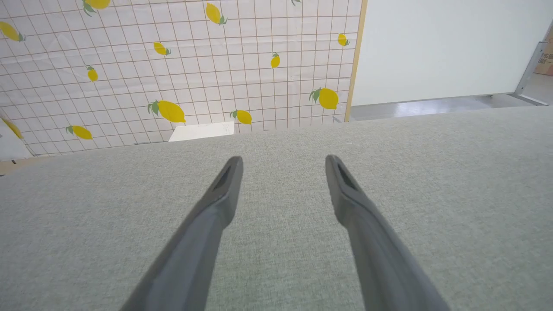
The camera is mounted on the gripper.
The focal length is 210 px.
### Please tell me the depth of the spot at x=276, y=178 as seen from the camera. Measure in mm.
223 millimetres.

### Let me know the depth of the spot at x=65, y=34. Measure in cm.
58.8 centimetres.

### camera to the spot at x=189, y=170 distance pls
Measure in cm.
24.2 centimetres.

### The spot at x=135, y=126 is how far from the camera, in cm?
78.7 centimetres.

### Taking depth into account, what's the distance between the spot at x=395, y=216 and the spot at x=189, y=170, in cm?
21.2 centimetres.

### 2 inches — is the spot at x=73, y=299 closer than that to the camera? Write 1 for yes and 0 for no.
0

